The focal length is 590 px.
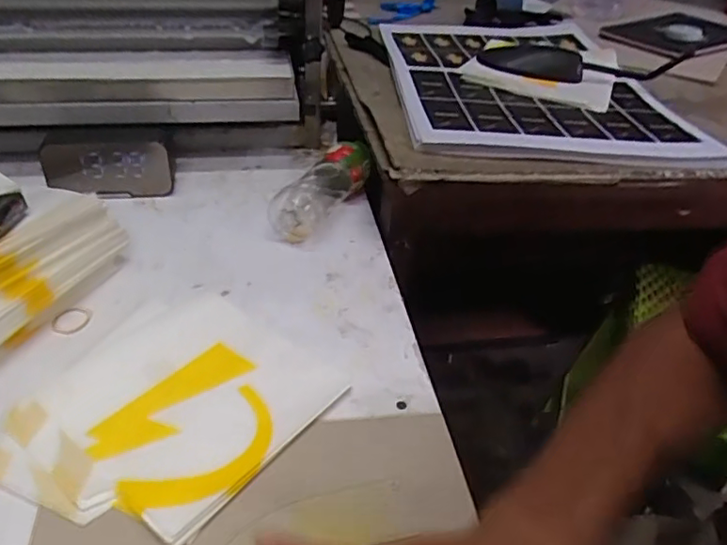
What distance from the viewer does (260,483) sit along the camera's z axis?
386 mm

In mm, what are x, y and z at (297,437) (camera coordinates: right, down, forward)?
(-48, 118, 418)

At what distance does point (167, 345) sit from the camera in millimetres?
488

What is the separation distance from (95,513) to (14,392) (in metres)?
0.134

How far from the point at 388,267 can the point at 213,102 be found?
0.305 m

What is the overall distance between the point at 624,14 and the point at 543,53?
16.63 inches

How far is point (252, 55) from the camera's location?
79.9cm

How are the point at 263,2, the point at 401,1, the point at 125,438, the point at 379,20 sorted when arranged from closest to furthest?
the point at 125,438 < the point at 263,2 < the point at 379,20 < the point at 401,1

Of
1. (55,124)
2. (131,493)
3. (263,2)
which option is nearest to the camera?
(131,493)

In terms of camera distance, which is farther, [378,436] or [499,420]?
[499,420]

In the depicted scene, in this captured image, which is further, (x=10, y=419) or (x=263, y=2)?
(x=263, y=2)

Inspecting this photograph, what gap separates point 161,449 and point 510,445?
41.74 inches

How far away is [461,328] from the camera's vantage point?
3.820 ft

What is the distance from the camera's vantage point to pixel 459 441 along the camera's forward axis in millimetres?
1309

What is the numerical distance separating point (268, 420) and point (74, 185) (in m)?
0.424

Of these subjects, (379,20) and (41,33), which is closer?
(41,33)

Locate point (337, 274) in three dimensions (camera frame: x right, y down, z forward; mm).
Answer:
(-27, 2, 590)

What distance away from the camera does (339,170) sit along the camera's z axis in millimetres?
669

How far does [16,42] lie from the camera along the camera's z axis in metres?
0.729

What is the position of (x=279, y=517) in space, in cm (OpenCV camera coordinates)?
(-5.4, 15.7, 37.2)

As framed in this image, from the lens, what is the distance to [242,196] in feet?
2.297

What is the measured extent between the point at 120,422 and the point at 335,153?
39.4 centimetres

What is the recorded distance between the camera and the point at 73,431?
0.405 m
